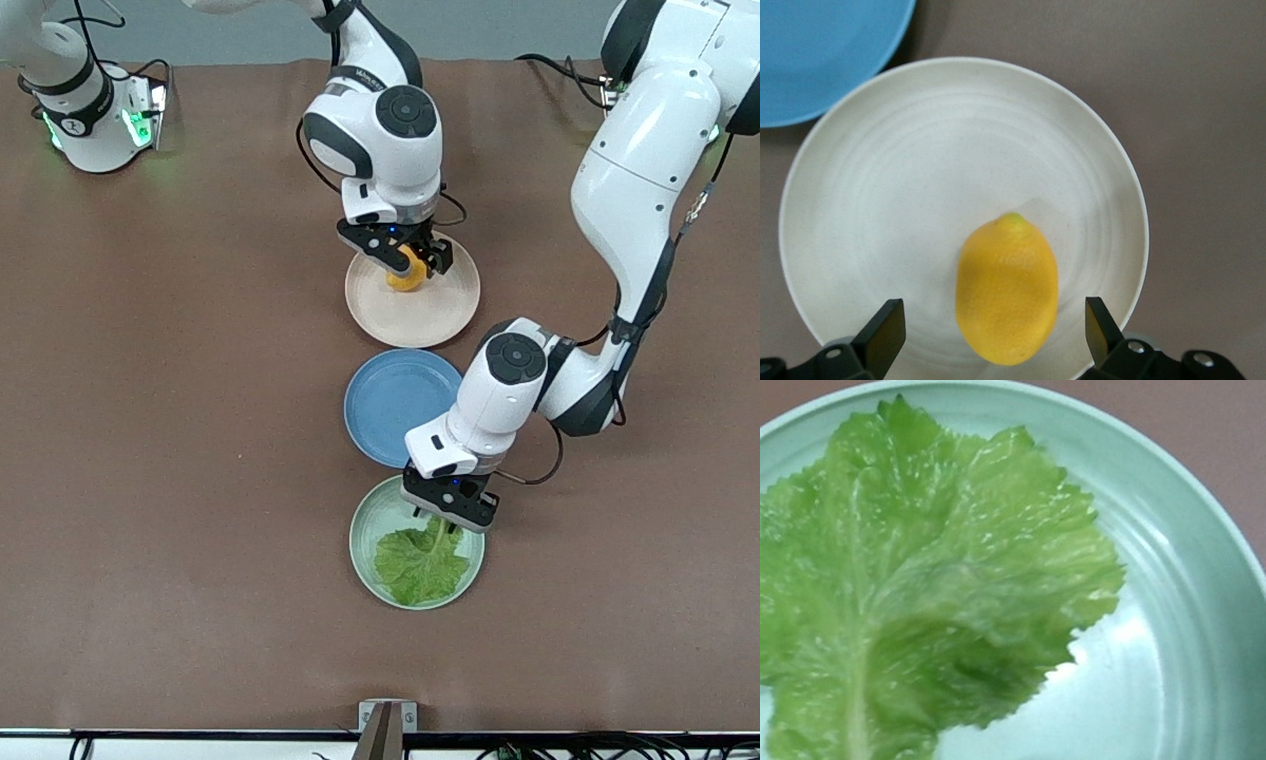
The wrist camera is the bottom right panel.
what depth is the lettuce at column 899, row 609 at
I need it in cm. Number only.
15.7
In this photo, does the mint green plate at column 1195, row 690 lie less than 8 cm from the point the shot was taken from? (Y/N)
N.
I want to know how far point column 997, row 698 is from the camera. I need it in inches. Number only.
6.5
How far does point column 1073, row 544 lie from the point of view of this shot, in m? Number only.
0.177
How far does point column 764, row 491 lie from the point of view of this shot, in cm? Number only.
16.9
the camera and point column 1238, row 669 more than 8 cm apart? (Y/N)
Y.
